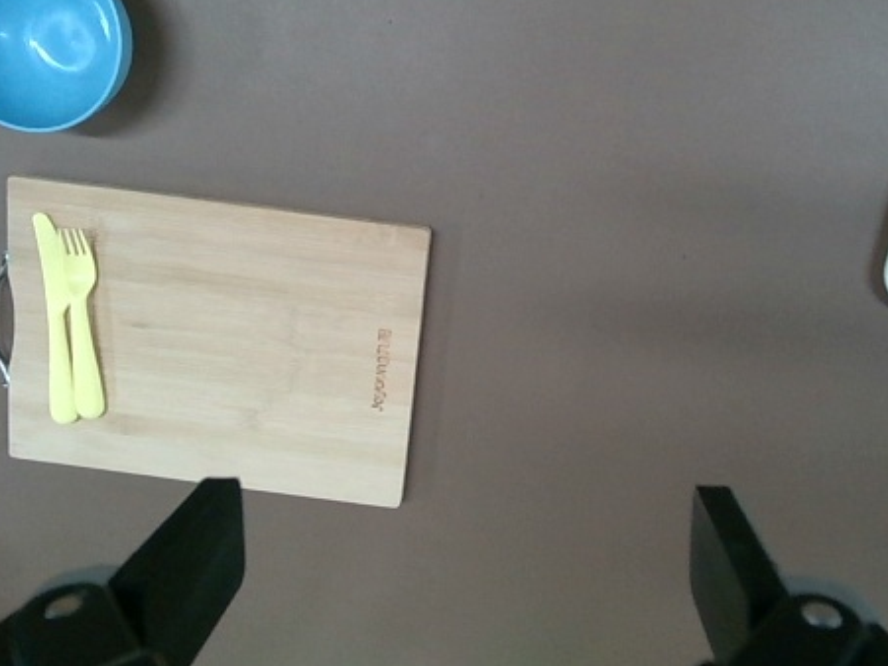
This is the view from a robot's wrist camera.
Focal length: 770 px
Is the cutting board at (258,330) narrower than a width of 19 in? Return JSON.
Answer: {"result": true}
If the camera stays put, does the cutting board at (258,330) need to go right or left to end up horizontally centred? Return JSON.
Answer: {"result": "right"}
